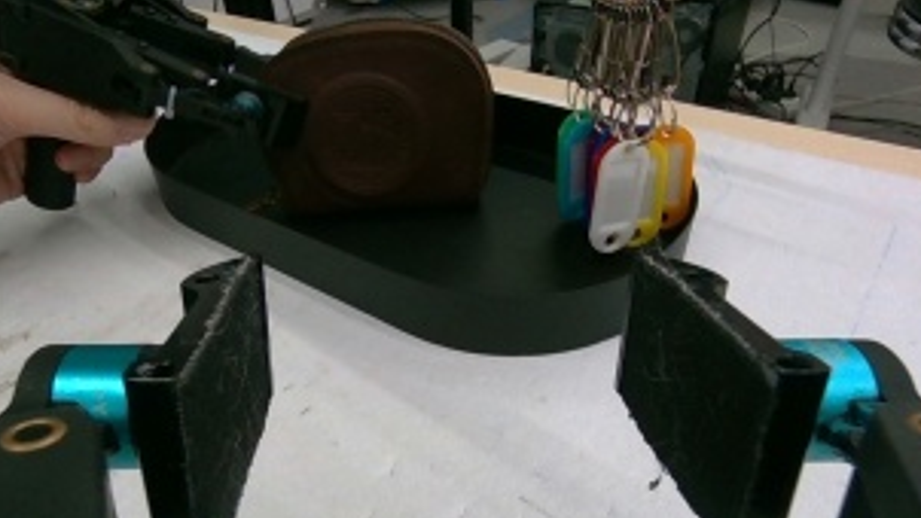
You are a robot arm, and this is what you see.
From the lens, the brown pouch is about 305 mm away.
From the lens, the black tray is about 232 mm away.
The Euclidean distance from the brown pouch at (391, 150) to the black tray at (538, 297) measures 115 mm.
